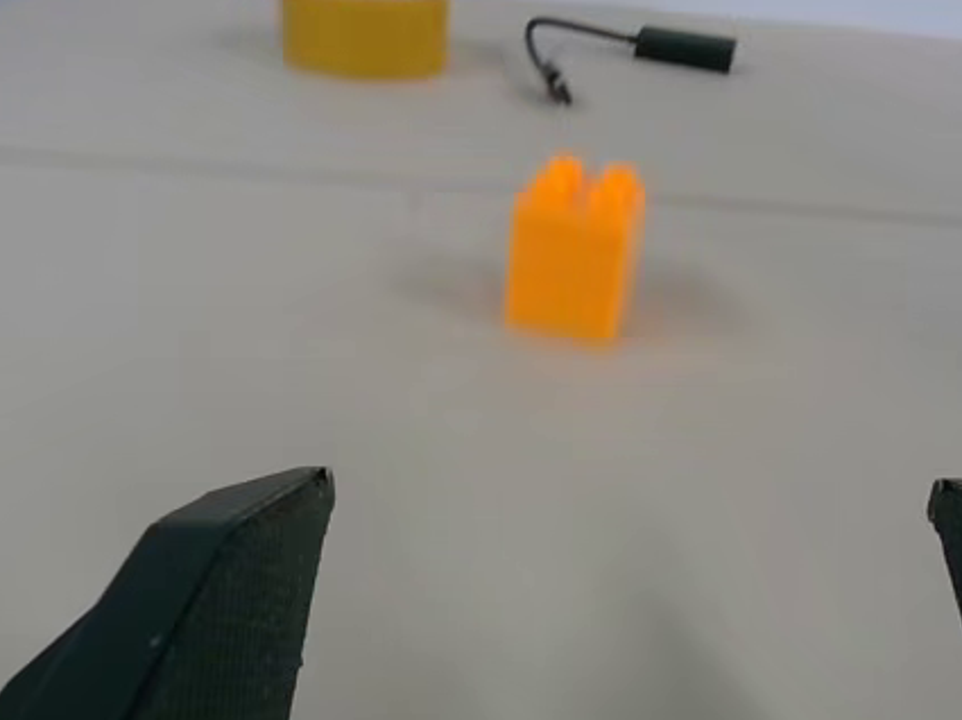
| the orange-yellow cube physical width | 1.3 inches |
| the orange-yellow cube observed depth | 9.1 inches |
